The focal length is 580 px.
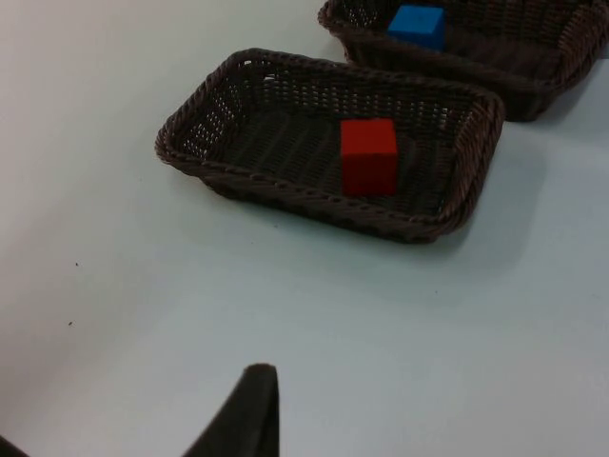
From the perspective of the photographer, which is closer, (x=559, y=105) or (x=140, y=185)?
(x=140, y=185)

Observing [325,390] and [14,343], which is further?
[14,343]

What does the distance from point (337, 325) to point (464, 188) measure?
0.488 feet

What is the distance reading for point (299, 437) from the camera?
15.69 inches

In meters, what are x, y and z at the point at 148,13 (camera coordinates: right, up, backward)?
(-0.217, 0.326, -0.824)

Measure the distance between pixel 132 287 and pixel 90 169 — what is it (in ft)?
0.570

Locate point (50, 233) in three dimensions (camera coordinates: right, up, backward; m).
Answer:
(-0.236, 0.011, -0.547)

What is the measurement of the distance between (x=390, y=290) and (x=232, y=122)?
25.7 centimetres

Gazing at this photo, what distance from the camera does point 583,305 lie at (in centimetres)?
45.4

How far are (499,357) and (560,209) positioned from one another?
17.1 cm

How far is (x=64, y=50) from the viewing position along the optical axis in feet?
2.528

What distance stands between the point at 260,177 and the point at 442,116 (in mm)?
199

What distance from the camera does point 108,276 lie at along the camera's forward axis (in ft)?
1.666

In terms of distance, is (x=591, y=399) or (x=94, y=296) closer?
(x=591, y=399)

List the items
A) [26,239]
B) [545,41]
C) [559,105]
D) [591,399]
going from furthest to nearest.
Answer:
[545,41], [559,105], [26,239], [591,399]

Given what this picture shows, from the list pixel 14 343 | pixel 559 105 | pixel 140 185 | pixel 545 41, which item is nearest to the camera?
pixel 14 343

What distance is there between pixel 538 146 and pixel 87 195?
0.451m

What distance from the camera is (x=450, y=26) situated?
72.1 centimetres

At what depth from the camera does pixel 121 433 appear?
410 millimetres

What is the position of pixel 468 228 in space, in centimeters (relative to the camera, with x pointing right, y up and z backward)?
(14.6, 1.4, -51.5)

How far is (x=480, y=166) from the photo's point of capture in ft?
1.577

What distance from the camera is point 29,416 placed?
1.389 feet

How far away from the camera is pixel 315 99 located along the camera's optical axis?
0.614 meters
